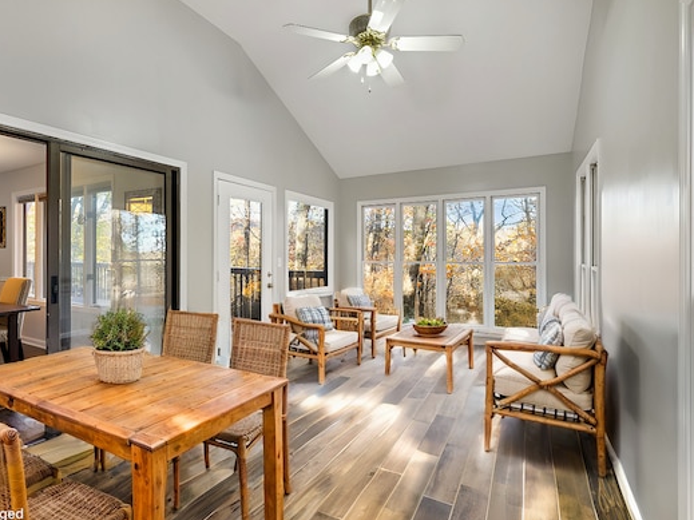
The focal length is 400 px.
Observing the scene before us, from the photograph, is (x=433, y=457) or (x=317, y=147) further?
(x=317, y=147)

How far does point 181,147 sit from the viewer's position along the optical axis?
3.82 m

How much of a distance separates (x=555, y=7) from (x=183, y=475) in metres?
4.79

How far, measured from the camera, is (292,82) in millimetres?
5028

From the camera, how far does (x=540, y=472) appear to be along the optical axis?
2416 mm

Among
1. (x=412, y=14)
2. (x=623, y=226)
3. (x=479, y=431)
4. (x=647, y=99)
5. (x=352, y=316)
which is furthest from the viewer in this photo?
(x=352, y=316)

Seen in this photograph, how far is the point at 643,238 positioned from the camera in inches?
78.2

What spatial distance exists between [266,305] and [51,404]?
3665mm

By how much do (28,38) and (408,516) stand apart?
3.73 m

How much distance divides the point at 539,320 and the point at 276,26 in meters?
4.41

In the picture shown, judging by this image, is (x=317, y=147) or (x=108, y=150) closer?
(x=108, y=150)

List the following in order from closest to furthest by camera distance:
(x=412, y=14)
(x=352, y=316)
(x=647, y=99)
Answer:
(x=647, y=99), (x=412, y=14), (x=352, y=316)

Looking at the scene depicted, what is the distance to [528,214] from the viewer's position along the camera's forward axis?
575cm

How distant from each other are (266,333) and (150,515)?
1128 mm

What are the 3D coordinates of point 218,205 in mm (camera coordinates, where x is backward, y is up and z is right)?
(-4312, 600, -1408)

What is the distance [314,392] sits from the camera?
3.67 metres

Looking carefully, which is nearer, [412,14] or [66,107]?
[66,107]

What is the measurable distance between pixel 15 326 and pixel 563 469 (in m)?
4.36

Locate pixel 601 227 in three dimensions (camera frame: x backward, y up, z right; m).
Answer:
(-3.20, 0.25, 1.96)

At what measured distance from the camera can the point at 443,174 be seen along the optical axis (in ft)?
20.4

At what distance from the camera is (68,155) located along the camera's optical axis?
9.55ft

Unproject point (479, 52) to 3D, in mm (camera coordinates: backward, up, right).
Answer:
(-4297, 2199, 1396)

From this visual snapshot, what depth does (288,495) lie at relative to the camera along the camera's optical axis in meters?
2.11
